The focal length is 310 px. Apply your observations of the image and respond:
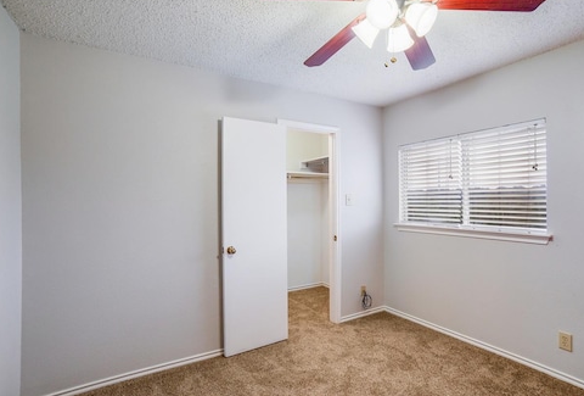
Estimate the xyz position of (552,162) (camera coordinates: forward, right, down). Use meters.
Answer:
(2.05, 1.93, -0.26)

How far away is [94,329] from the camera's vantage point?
2.30m

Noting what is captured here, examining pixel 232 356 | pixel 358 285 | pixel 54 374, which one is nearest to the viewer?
pixel 54 374

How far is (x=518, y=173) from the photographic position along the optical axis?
229 cm

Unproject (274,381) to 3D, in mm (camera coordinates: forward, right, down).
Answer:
(2201, -113, 1342)

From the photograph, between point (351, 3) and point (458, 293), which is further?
point (458, 293)

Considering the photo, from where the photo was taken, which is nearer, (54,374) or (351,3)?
(351,3)

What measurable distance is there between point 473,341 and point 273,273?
193cm

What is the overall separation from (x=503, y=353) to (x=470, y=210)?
1.24 metres

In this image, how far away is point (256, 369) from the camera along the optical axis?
239 cm

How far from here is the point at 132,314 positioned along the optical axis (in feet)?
7.91

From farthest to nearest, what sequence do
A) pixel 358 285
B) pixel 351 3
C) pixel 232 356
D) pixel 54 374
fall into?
1. pixel 358 285
2. pixel 232 356
3. pixel 54 374
4. pixel 351 3

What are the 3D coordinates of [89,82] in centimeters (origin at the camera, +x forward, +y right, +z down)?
(238, -139, -80)

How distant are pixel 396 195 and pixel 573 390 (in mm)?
2200

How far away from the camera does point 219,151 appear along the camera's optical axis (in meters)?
2.76

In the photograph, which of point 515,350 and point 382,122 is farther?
point 382,122

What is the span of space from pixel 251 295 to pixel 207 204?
0.89 m

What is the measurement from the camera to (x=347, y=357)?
8.11 ft

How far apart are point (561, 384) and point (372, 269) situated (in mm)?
1898

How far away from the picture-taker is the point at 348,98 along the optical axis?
10.8 ft

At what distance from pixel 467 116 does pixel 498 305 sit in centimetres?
168

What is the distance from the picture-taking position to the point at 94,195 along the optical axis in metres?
2.35

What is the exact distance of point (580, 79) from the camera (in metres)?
1.92
